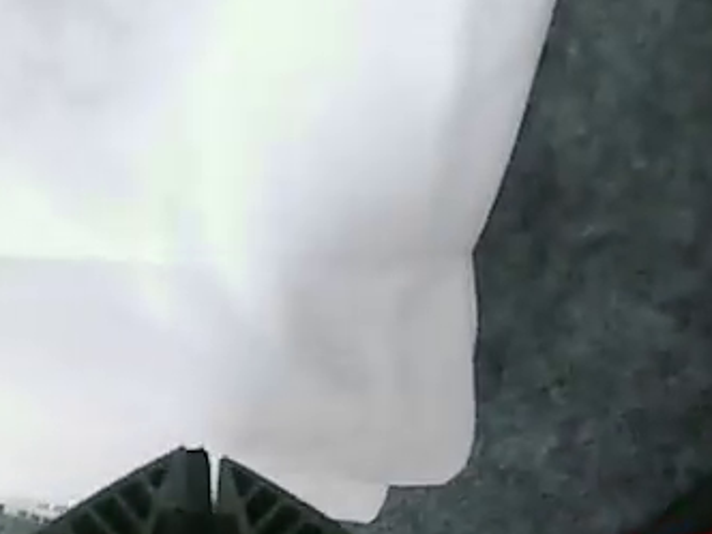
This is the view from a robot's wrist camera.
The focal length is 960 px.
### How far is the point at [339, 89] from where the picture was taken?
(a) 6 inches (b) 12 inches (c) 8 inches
a

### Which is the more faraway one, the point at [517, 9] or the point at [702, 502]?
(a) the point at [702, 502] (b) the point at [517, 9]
a

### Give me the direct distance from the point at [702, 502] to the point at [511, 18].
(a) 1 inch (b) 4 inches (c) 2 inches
b

